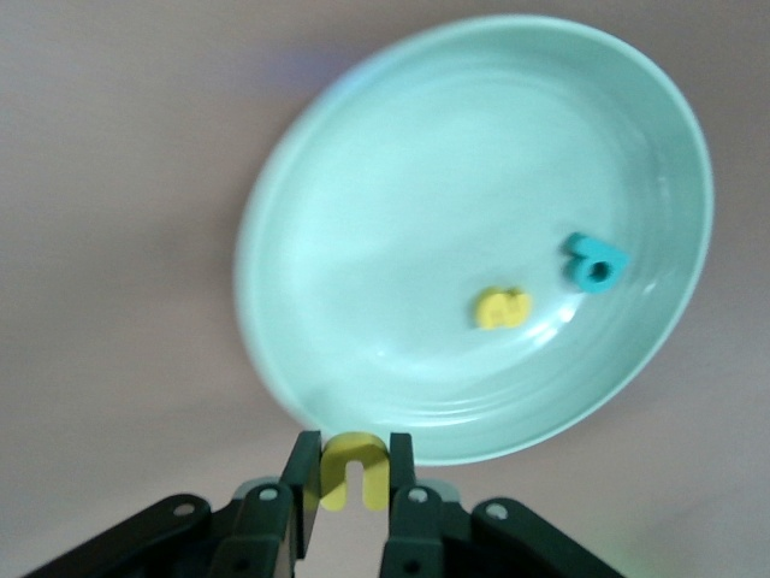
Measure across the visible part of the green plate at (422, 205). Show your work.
Physical span ≈ 19.2 cm
Edge pixels: (297, 417), (651, 62)
Span in the image = √((651 - 297)² + (417 - 62)²) = 501 px
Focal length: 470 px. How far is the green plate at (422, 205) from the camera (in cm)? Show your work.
Depth = focal length · physical span / span in the image = 470 · 19.2 / 501 = 18.0 cm
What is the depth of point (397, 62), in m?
0.149
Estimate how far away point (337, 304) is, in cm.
20.6
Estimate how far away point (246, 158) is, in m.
0.176
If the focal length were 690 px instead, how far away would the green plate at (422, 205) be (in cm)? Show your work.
Depth = focal length · physical span / span in the image = 690 · 19.2 / 501 = 26.4 cm
